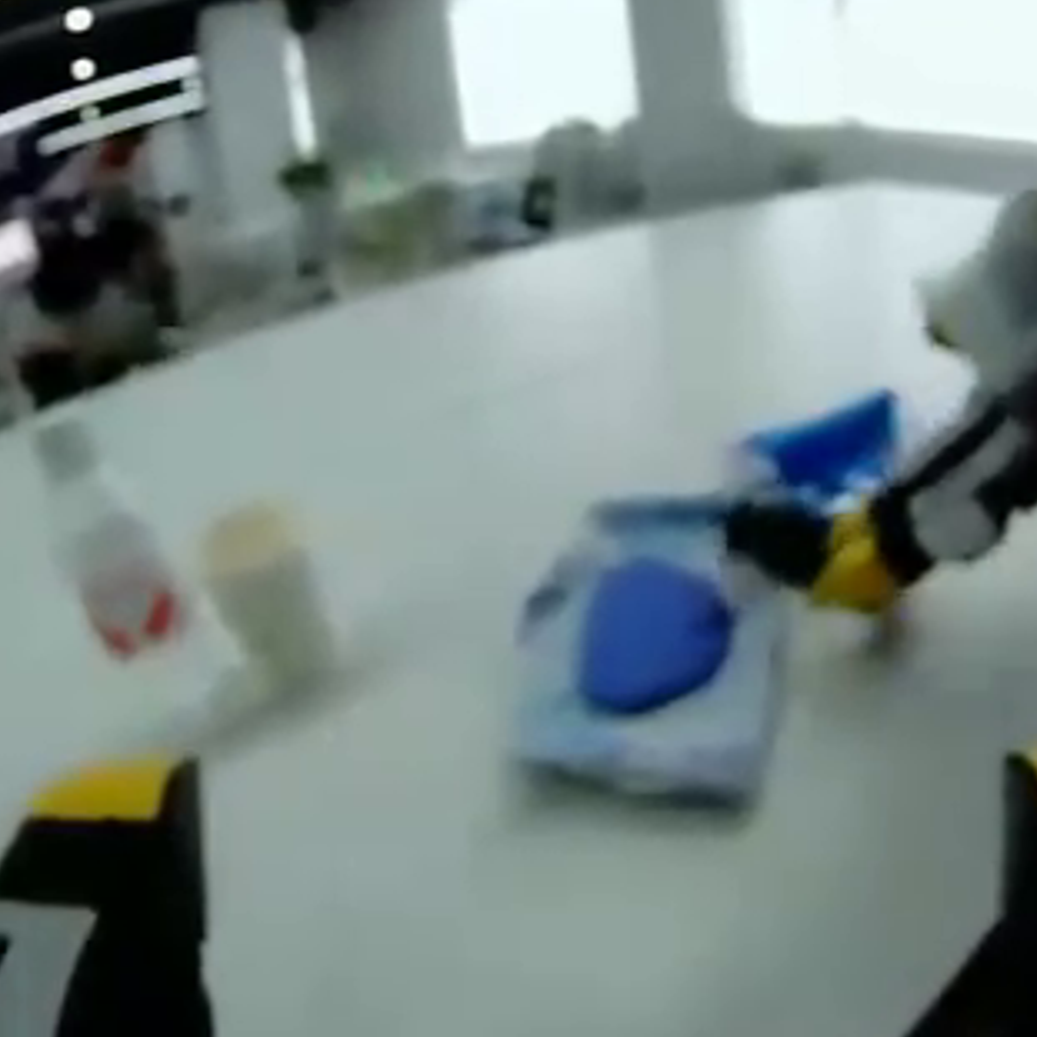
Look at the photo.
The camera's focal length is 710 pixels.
### Which of the two, the blue tissue pack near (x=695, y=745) or the paper cup, is longer in real life?
The blue tissue pack.

### Left or right: which way does the paper cup travel to reach the blue tissue pack in this shot?
Right.

### Does the blue tissue pack need to move down or up in the image so that it reaches the paper cup?
Up.

